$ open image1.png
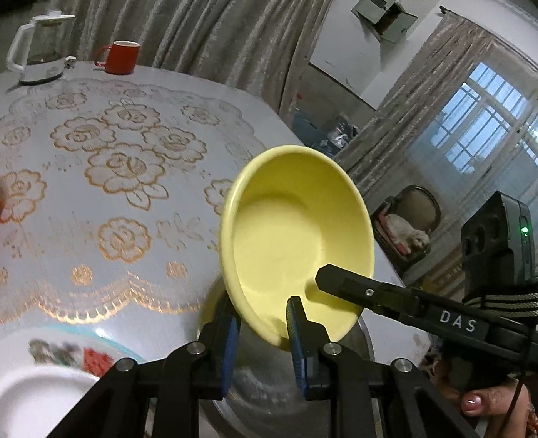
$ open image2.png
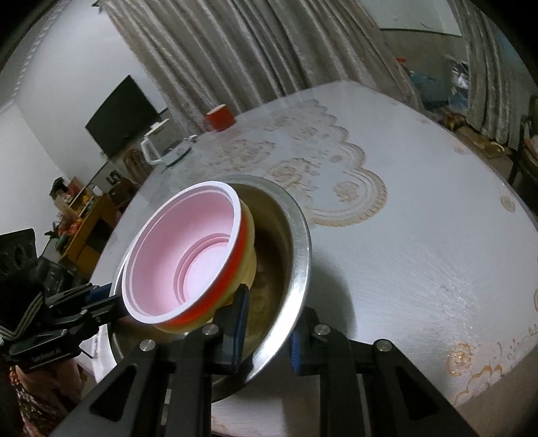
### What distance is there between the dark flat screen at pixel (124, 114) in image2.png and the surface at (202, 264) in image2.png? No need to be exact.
2.47 m.

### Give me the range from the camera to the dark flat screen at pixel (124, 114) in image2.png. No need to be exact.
1.60 m.

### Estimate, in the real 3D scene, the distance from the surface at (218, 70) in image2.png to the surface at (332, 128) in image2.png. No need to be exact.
1.63 m.

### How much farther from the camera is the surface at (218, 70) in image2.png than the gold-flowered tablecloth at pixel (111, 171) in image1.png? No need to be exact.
1.09 m.

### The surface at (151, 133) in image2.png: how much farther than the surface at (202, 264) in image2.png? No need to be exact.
0.46 m.

